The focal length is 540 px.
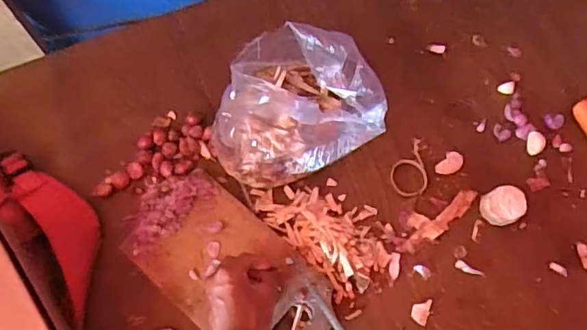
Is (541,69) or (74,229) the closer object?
(74,229)

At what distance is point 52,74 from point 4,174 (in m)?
0.160

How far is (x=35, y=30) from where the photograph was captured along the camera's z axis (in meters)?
1.049

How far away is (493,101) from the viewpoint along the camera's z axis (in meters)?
0.694

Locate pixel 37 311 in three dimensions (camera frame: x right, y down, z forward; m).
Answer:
(-0.236, 0.135, 0.497)

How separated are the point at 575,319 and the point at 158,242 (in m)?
0.480

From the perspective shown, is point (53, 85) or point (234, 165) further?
point (53, 85)

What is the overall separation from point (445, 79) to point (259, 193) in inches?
11.24

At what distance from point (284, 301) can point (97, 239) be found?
0.234m

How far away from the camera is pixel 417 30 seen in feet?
2.415

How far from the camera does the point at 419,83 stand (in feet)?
2.316

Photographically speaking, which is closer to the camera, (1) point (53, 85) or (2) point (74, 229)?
(2) point (74, 229)

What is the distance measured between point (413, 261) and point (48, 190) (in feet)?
1.437

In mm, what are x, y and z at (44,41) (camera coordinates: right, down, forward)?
(-496, -246, 1069)

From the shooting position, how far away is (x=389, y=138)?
669 mm

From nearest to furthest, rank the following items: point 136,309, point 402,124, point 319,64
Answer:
1. point 319,64
2. point 136,309
3. point 402,124

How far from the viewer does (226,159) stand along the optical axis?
630 mm

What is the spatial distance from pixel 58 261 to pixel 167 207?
0.134 meters

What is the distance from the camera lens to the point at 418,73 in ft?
2.328

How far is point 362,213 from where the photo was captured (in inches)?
25.65

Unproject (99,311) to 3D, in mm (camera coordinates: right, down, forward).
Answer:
(-220, 167, 610)

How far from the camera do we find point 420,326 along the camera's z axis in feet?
1.984

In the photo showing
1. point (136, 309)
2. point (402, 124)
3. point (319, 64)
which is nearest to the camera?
point (319, 64)
